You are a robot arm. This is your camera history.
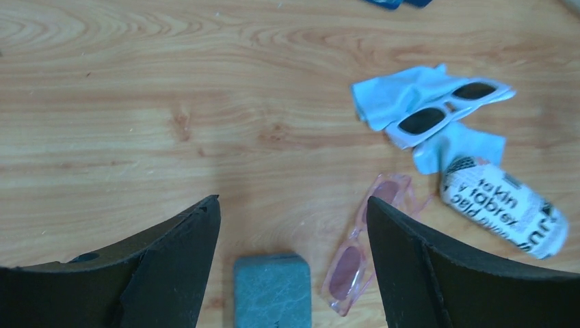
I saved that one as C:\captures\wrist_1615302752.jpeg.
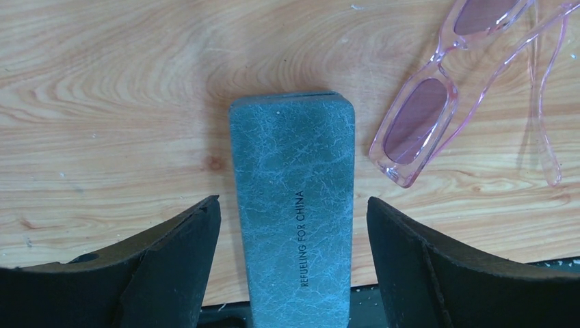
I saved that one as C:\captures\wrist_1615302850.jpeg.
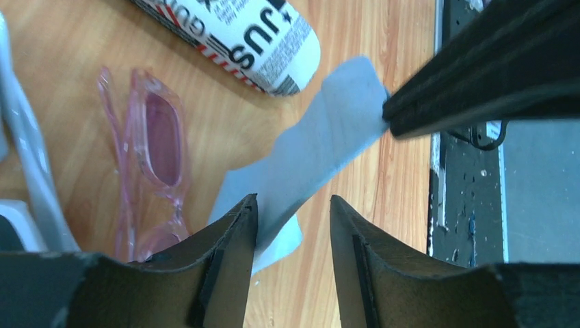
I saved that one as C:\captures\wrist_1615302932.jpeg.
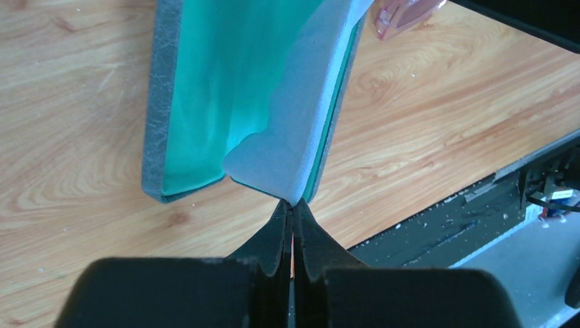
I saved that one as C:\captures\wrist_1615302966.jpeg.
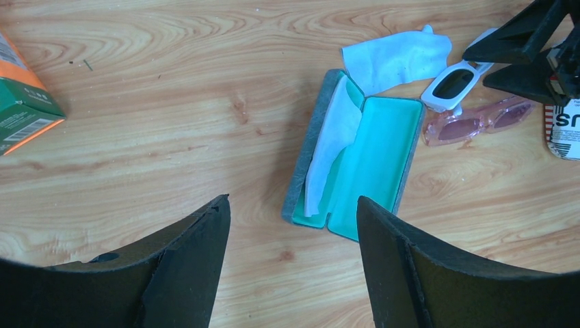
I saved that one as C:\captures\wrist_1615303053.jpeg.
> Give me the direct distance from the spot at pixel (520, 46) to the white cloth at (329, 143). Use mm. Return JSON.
{"estimate_mm": 210}
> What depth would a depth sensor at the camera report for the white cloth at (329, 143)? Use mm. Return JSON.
{"estimate_mm": 293}
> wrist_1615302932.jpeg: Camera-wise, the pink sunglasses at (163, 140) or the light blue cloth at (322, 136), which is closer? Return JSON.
{"estimate": "light blue cloth"}
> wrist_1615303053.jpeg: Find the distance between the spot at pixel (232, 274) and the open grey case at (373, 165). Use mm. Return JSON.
{"estimate_mm": 193}
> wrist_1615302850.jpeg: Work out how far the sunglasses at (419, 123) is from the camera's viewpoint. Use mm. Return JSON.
{"estimate_mm": 192}
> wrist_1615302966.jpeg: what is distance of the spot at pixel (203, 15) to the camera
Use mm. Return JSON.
{"estimate_mm": 167}
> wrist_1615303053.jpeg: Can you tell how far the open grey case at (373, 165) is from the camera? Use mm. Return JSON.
{"estimate_mm": 319}
